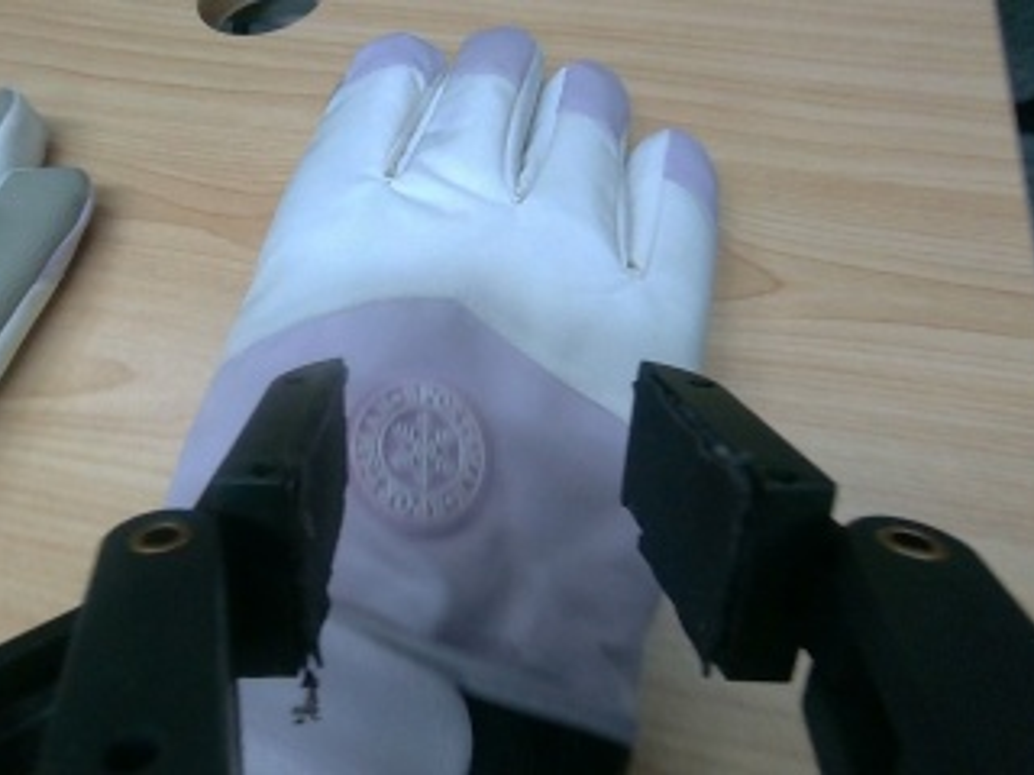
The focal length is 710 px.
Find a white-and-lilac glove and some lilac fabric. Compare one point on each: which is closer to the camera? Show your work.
White-and-lilac glove: pixel (489, 259), depth ≈ 14.9 cm
Lilac fabric: pixel (492, 573), depth ≈ 12.4 cm
Compare the depths: 12.4 < 14.9
Closer to the camera: lilac fabric
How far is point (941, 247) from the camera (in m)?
0.184
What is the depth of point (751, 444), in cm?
7.7
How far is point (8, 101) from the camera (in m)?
0.220
